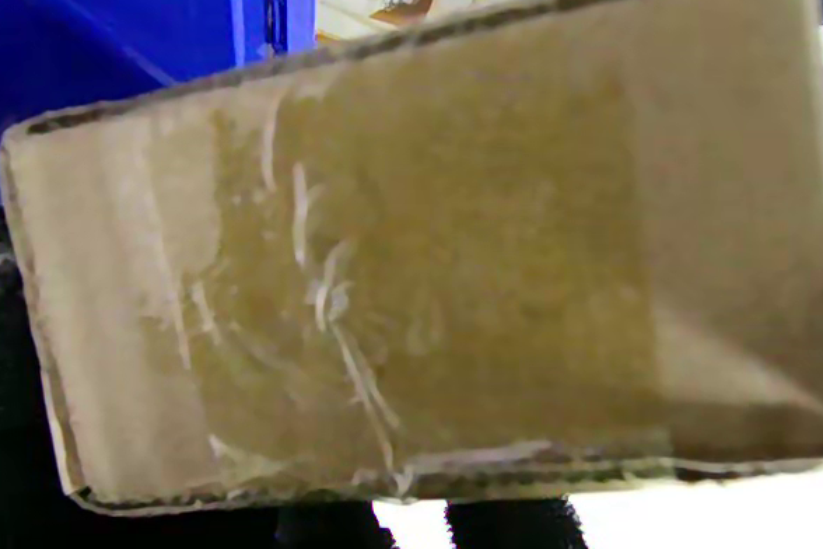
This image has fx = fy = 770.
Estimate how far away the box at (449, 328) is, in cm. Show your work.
True size ≈ 4.7 cm
Endpoints: (405, 30), (475, 496)
Apparent size = √((475 - 405)² + (496 - 30)²) = 471 px
Depth = focal length · true size / apparent size = 770 · 4.7 / 471 = 7.7 cm
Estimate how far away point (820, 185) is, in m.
0.065
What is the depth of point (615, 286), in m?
0.071
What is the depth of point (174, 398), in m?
0.088
